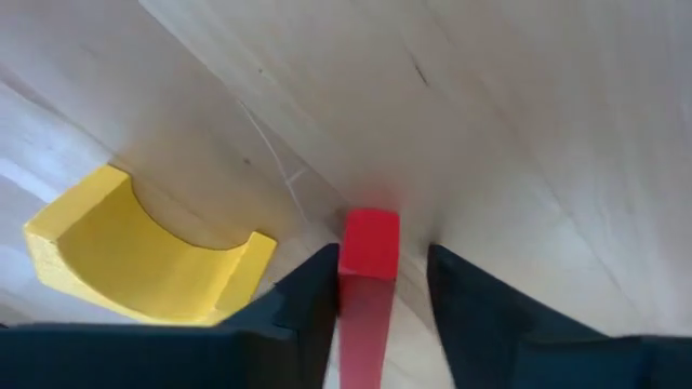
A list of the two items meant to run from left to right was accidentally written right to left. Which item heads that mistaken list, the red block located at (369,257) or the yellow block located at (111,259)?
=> the red block
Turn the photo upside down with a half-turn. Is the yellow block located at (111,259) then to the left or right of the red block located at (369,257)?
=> right
